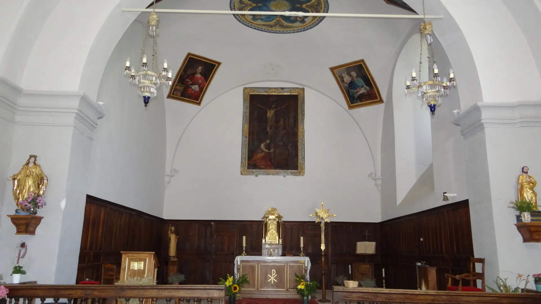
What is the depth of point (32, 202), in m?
5.871
